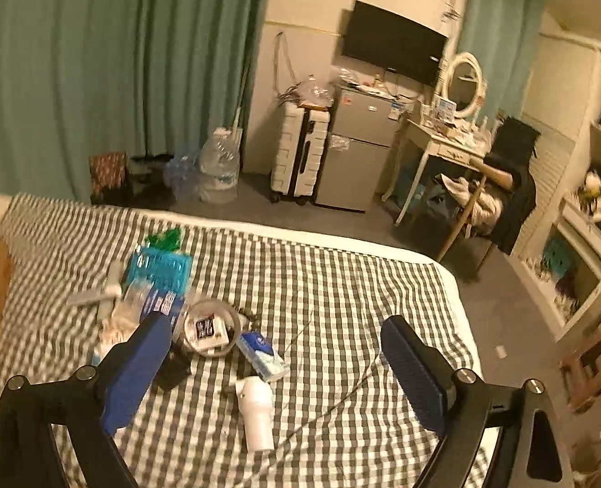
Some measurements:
Q1. depth from camera for the white bottle at (255, 415)
[mm] Number only.
A1. 294

Q2. How far back from the lens is the checked bedcover at (345, 296) (mm)? Number only.
A2. 483

Q3. When you look at this picture and think about how far things are from the camera, which would you say is nearer, the spot at (192, 39) or the spot at (231, 342)?
A3. spot at (231, 342)

Q4. Which has more distance from the camera: the spot at (135, 97) or the tape roll at (211, 328)?
A4. spot at (135, 97)

Q5. How much farther into the scene does the spot at (246, 129) lie than the tissue pack at (264, 354) (mm)? Number only.
A5. 1566

Q6. distance camera the spot at (148, 232)
[mm] Number only.
A6. 478

Q7. Say the depth of the spot at (140, 28). [mm] Number only.
A7. 1305

